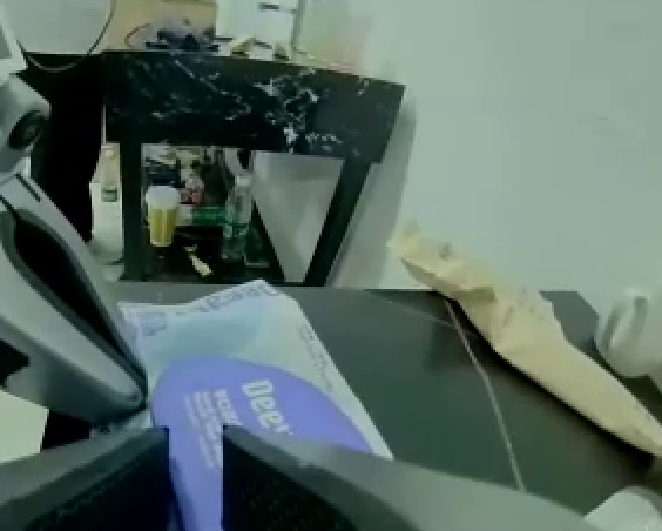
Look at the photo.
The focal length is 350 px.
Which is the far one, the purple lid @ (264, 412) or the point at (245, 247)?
the point at (245, 247)

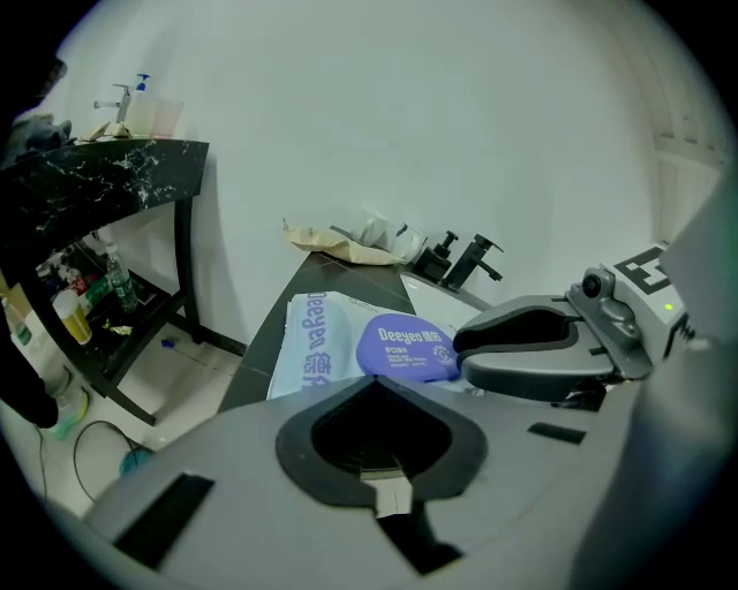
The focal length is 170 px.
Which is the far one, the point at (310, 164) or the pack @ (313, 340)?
the point at (310, 164)

